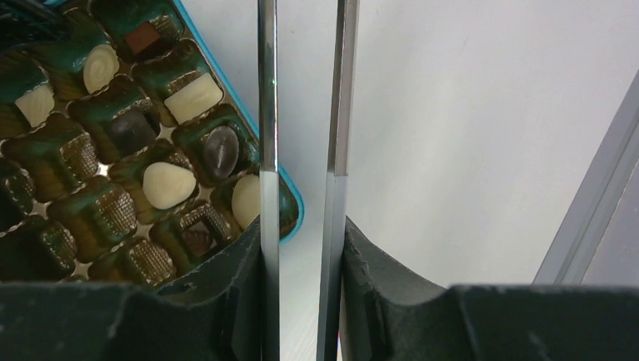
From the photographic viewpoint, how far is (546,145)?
35.0 centimetres

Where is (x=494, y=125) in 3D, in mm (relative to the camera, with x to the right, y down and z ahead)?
(162, -52, 340)

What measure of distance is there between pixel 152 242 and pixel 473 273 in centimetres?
26.7

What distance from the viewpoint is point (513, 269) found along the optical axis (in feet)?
1.093

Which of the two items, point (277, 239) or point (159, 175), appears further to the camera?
point (159, 175)

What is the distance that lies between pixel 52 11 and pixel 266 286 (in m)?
0.198

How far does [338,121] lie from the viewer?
0.325 ft

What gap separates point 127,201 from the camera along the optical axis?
229mm

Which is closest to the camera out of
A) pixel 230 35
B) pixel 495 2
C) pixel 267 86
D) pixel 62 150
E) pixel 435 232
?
pixel 267 86

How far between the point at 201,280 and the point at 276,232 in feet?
0.106

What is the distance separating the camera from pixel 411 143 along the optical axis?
321 mm

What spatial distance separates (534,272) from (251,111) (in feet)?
0.967

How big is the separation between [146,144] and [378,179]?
0.184m

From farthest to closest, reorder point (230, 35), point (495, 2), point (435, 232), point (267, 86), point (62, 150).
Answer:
point (495, 2) → point (435, 232) → point (230, 35) → point (62, 150) → point (267, 86)

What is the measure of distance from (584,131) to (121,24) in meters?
0.412

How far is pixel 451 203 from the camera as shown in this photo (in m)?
0.325

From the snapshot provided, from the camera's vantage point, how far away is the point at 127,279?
0.741ft

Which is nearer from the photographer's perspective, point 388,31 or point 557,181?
point 388,31

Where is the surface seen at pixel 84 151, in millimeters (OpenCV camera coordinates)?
(-150, -18, 222)

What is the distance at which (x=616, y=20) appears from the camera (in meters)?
0.377

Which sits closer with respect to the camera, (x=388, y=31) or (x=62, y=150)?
(x=62, y=150)

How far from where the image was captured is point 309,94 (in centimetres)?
30.4

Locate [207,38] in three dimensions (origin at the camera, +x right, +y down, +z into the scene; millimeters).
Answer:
(-91, -116, 290)
